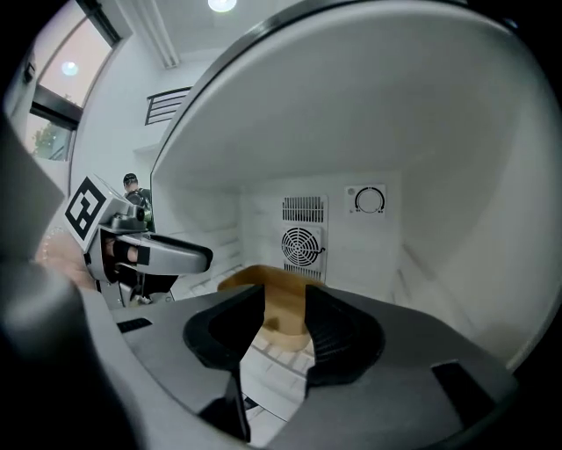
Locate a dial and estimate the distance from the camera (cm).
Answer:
[371, 200], 18.4 cm

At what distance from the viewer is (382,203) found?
174 mm

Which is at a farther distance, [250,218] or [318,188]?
[250,218]

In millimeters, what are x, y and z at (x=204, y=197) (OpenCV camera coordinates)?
(-168, -50, 259)

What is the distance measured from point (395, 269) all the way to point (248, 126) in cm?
25.4

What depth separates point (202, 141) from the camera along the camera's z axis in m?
0.09

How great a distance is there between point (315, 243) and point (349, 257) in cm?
6.4

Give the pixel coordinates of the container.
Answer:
(283, 322)

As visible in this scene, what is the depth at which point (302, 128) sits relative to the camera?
0.273ft

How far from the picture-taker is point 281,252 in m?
0.29

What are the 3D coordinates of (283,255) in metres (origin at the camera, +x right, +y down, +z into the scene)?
(0.002, 0.078, 0.292)

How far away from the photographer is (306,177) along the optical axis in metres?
0.24

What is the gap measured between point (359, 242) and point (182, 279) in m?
0.35

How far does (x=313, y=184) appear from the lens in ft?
0.77

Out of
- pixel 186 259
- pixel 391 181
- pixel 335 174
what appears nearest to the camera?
pixel 186 259

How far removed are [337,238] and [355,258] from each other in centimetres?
4.7

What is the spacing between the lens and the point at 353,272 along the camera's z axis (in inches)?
8.31

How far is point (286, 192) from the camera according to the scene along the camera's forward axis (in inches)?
10.53

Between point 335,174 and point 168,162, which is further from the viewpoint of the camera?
point 335,174
